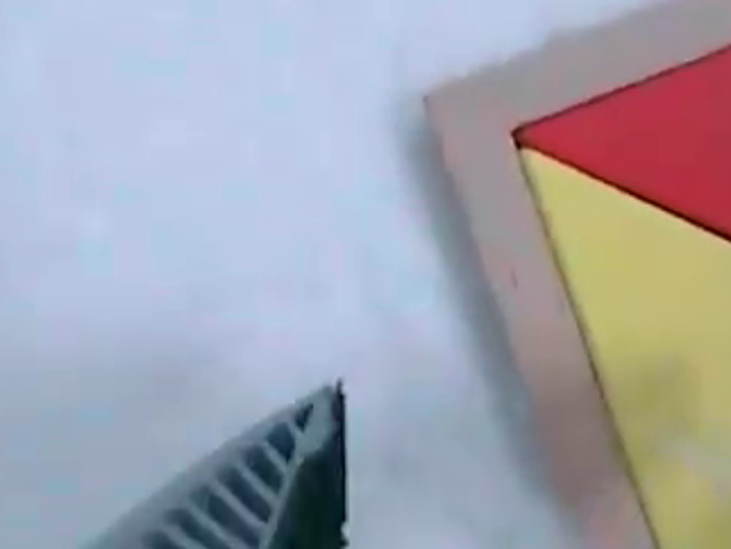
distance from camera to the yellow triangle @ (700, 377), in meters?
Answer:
Depth: 0.138 meters.
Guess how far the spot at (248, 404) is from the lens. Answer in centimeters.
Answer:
Estimated at 15.8 centimeters.
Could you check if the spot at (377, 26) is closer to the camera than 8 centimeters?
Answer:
no
